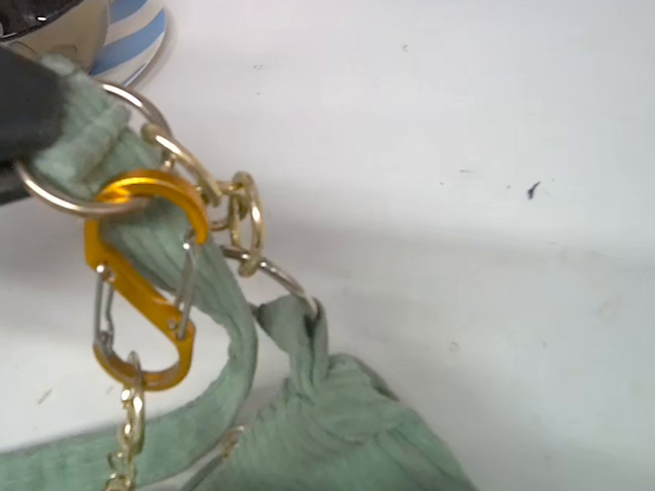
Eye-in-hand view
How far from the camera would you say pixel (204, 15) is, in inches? 15.7 inches.
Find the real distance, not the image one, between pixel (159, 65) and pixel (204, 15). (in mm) 64 millimetres.
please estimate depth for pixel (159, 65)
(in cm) 36.1 centimetres.
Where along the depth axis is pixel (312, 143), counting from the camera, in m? 0.296 metres.
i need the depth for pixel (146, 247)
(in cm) 9.6 centimetres.
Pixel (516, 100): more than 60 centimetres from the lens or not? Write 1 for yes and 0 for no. 0
